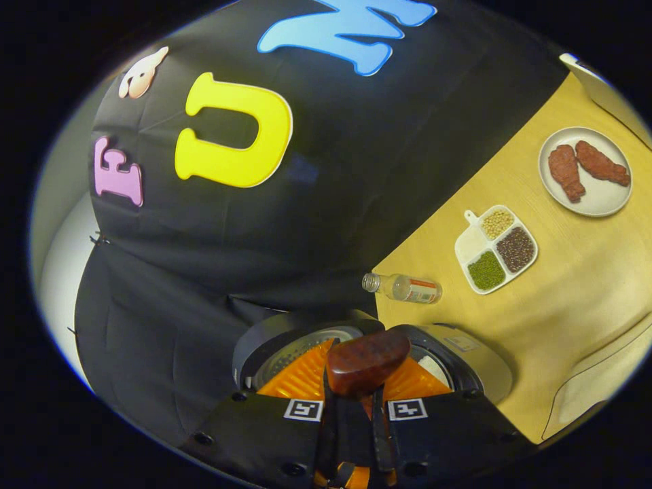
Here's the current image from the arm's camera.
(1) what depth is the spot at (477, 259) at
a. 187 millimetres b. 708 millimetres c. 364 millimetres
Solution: c
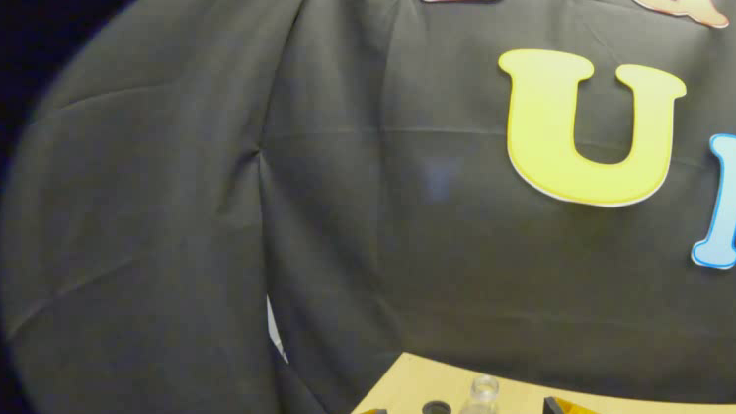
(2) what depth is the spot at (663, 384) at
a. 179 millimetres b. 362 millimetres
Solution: b
